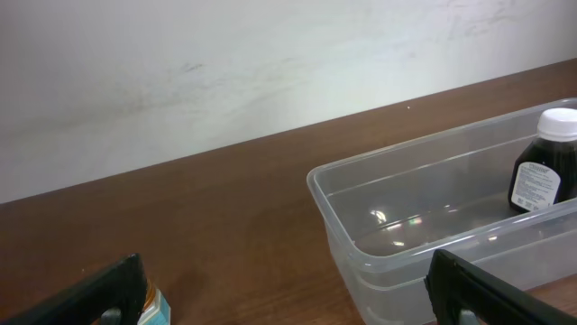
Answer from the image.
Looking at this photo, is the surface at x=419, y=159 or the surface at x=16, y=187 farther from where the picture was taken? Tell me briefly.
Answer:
I think the surface at x=16, y=187.
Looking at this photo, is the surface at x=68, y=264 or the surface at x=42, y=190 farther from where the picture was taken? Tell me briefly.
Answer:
I think the surface at x=42, y=190.
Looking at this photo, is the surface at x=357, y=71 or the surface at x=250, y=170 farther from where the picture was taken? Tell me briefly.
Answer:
I think the surface at x=357, y=71.
